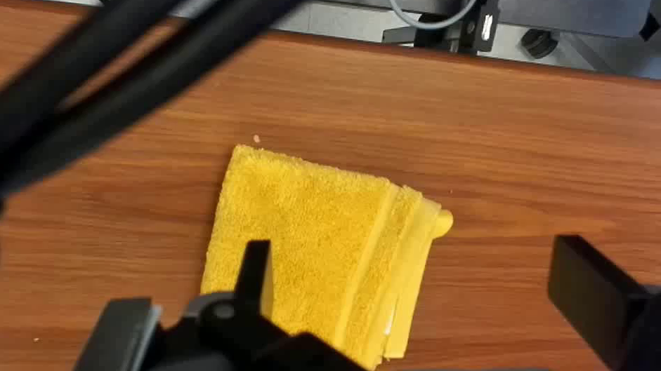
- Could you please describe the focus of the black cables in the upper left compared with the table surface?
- The black cables look blurry, while the table surface is clearer.
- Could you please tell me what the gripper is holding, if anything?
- The gripper does not appear to be holding anything.
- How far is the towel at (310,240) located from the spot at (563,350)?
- 29.4 centimeters
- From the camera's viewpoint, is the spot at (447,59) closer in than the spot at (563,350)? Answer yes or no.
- Yes
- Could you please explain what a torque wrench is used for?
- A torque wrench is used to tighten a bolt or nut to a specific torque.
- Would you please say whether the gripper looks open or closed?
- It looks open.
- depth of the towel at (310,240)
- 40.2 centimeters
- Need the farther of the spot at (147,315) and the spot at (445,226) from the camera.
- The spot at (445,226)
